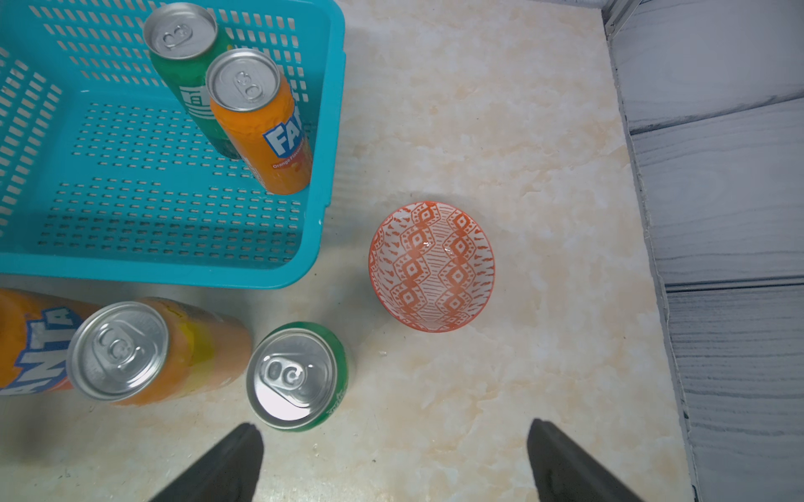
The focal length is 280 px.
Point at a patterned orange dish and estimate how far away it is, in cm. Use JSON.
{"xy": [431, 257], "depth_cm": 30.0}
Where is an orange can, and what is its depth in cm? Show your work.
Location: (252, 103)
Opposite edges: (231, 142), (294, 100)
Size in the image = √((294 − 231)² + (142 − 100)²) = 76 px
Physical size ≈ 6.0 cm
Depth = focal length × physical size / size in the image = 280 × 6.0 / 76 = 22.1 cm
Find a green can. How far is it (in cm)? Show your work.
Location: (297, 373)
Opposite edges: (262, 341), (333, 412)
Size in the image = √((333 − 262)² + (412 − 341)²) = 100 px
Physical size ≈ 6.0 cm
Depth = focal length × physical size / size in the image = 280 × 6.0 / 100 = 16.8 cm
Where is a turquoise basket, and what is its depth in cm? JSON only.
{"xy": [124, 201], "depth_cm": 29.8}
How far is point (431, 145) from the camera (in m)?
0.348
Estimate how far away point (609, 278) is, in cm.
32.4
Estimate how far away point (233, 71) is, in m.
0.211
